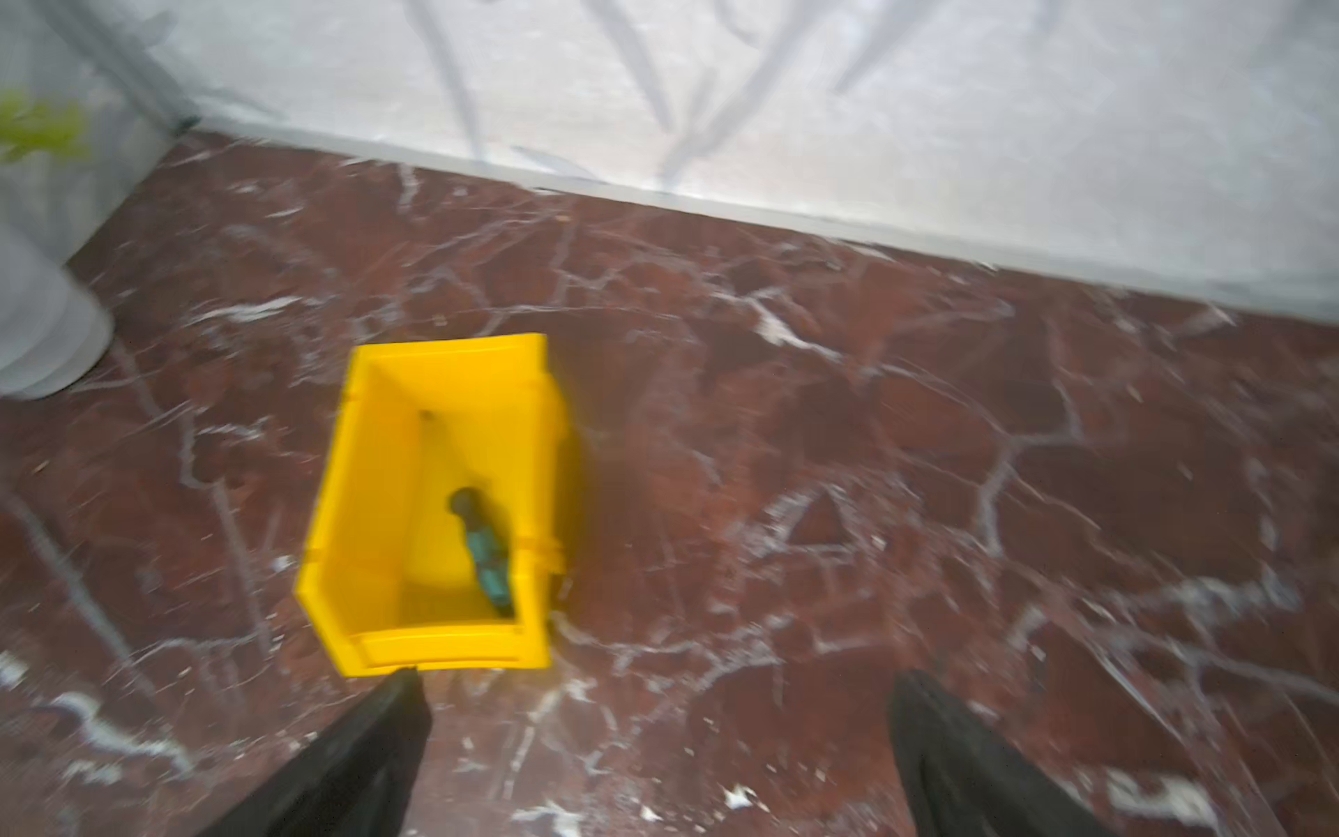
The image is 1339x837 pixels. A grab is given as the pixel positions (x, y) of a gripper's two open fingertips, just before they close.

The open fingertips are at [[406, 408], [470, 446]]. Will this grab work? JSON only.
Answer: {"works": false, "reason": "too_narrow"}

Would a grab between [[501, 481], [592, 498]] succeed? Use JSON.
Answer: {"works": true}

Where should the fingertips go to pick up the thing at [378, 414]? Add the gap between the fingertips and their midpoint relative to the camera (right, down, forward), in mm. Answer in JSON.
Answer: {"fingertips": [[515, 498], [576, 497]], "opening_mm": 39, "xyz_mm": [-69, 45, 291]}

